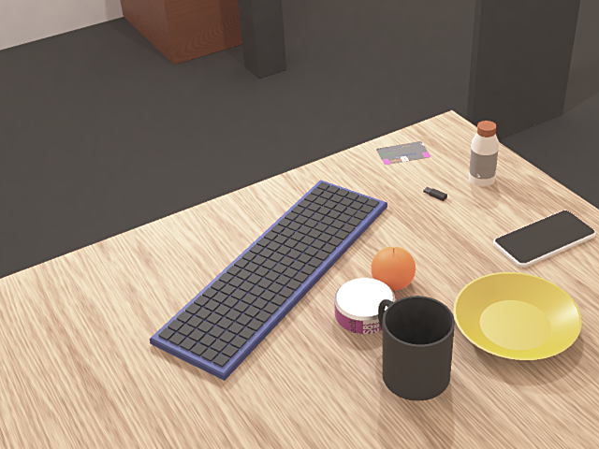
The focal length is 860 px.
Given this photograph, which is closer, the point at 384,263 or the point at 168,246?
the point at 384,263

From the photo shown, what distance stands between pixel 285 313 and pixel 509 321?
1.023ft

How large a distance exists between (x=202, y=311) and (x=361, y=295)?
0.23 metres

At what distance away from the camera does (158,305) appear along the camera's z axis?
1251 millimetres

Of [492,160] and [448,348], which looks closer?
[448,348]

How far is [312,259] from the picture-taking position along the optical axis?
50.66 inches

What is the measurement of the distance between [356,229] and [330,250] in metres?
0.07

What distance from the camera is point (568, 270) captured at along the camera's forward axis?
1261 mm

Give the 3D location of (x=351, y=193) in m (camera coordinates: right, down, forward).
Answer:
(0.086, -0.052, 1.413)

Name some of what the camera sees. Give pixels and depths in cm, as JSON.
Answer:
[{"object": "bottle", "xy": [484, 154], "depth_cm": 139.8}, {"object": "mug", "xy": [416, 362], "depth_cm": 104.2}, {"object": "can", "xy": [360, 305], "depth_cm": 117.7}, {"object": "keyboard", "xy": [267, 280], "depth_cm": 125.6}]

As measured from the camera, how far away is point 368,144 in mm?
1557

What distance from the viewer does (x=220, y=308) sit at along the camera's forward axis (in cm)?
121.5

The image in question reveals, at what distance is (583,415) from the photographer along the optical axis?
1.05 meters

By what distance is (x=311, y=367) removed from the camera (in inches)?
44.90

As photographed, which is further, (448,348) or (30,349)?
(30,349)

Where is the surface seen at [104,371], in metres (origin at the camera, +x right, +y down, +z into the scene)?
(-0.261, 0.197, 1.155)

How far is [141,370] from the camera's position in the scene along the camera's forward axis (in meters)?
1.15

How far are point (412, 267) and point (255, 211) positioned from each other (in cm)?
31.5
